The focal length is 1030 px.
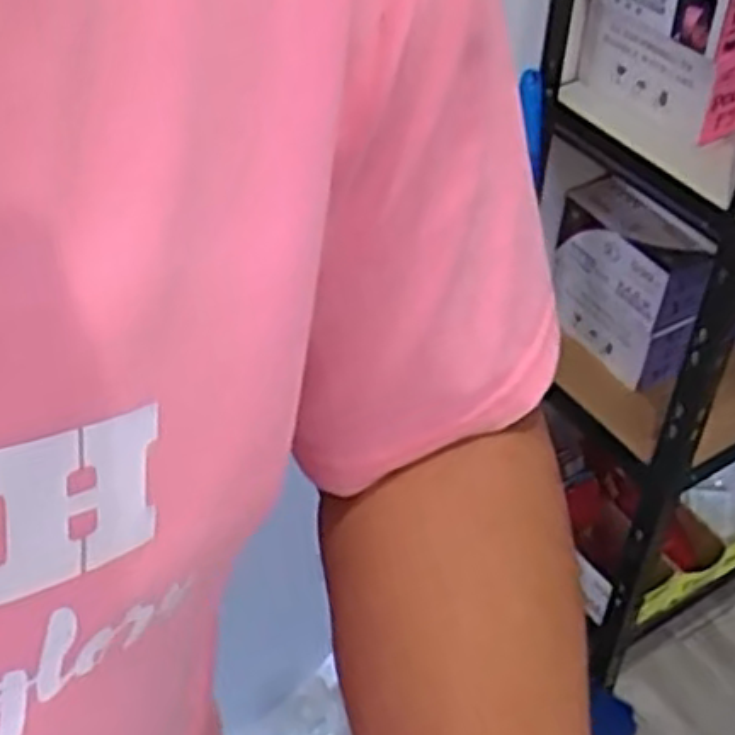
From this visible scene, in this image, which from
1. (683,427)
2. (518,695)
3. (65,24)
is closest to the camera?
(65,24)

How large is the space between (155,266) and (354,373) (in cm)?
11.6

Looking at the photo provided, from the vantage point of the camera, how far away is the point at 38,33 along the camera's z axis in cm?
18.3

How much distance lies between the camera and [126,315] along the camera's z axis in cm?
20.3

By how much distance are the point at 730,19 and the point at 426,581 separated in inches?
27.79

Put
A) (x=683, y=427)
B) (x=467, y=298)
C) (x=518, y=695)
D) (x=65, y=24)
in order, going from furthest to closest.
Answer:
(x=683, y=427)
(x=467, y=298)
(x=518, y=695)
(x=65, y=24)

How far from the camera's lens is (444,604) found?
0.309m

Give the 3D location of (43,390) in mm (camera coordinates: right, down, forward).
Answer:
(-60, 4, 193)

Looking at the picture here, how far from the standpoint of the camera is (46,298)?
190 mm

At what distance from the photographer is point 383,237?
285mm

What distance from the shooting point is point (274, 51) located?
0.218 metres

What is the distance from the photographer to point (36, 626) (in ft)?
0.691

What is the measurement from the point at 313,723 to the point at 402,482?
101.6cm

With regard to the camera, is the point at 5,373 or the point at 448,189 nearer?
the point at 5,373

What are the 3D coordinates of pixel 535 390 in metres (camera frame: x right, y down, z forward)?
(0.059, 0.008, 0.359)

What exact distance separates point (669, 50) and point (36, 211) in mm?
838

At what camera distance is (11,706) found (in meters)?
0.218

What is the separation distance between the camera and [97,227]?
19.6 centimetres

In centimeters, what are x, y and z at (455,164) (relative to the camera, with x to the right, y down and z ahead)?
(2.5, -5.7, 28.5)

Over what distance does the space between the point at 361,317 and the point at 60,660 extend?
0.417 feet

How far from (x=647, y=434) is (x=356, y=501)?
88.1cm

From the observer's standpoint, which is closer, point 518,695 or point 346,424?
point 518,695

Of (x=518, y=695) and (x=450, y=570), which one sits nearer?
(x=518, y=695)
